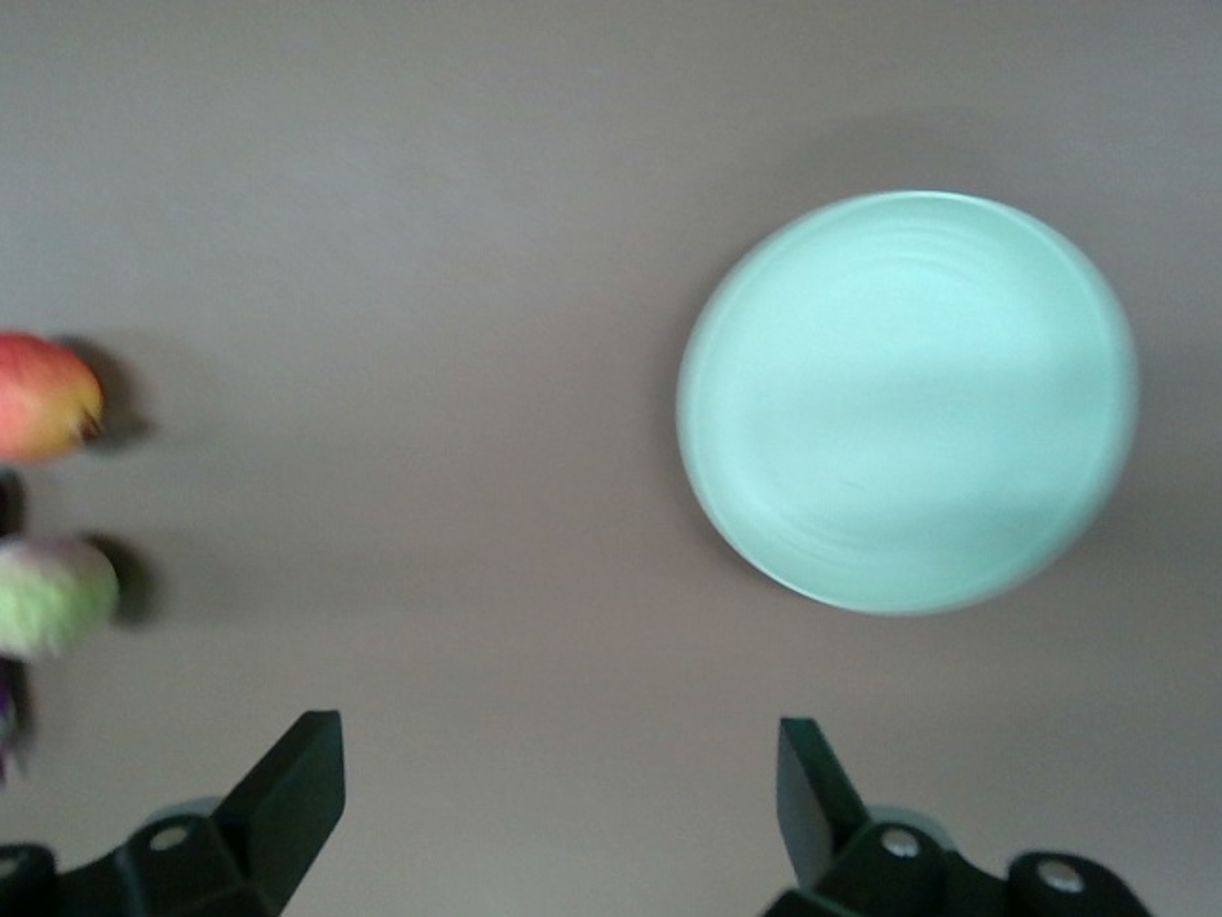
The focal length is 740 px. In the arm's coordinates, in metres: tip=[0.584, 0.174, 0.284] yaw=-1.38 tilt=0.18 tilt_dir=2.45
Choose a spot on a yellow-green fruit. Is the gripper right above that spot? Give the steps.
Yellow-green fruit: at (58, 581)
Where the gripper would land: (660, 452)
Offset right in the image ≈ -0.369 m
Offset up in the image ≈ -0.076 m
Image right, in the arm's axes = (cos(yaw), sin(yaw)) = (cos(-1.38), sin(-1.38)) = (0.190, -0.982)
Image up, in the arm's axes = (-sin(yaw), cos(yaw)) = (0.982, 0.190)
Move = offset right × image right + offset up × image up = -0.369 × (0.190, -0.982) + (-0.076) × (0.982, 0.190) = (-0.145, 0.348) m
Target = tip + move = (0.584, 0.174) + (-0.145, 0.348) = (0.439, 0.522) m
Distance to move = √((-0.145)² + 0.348²) = 0.377 m
Lined up (within 0.02 m)? 0.377 ≥ 0.02, so no
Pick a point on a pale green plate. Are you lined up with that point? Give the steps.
Pale green plate: at (909, 377)
Where the gripper would land: (660, 452)
Offset right in the image ≈ 0.138 m
Offset up in the image ≈ 0.046 m
Image right, in the arm's axes = (cos(yaw), sin(yaw)) = (cos(-1.38), sin(-1.38)) = (0.190, -0.982)
Image up, in the arm's axes = (-sin(yaw), cos(yaw)) = (0.982, 0.190)
Move = offset right × image right + offset up × image up = 0.138 × (0.190, -0.982) + 0.046 × (0.982, 0.190) = (0.071, -0.127) m
Target = tip + move = (0.584, 0.174) + (0.071, -0.127) = (0.655, 0.047) m
Distance to move = √(0.071² + (-0.127)²) = 0.145 m
Lined up (within 0.02 m)? 0.145 ≥ 0.02, so no
